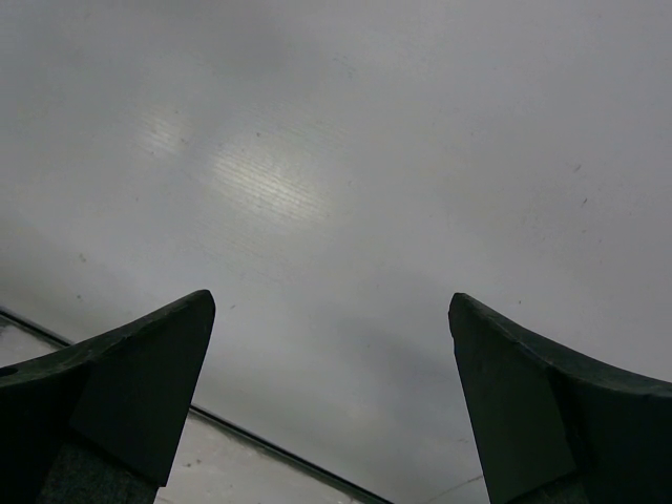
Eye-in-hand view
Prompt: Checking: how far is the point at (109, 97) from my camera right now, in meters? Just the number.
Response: 0.42

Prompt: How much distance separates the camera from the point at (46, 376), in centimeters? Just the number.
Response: 7

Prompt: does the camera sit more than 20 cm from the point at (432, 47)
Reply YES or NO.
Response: YES

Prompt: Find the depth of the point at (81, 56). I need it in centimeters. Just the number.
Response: 41

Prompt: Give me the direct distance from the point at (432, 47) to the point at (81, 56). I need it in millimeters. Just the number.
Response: 356

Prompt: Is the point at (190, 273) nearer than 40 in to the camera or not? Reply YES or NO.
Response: YES

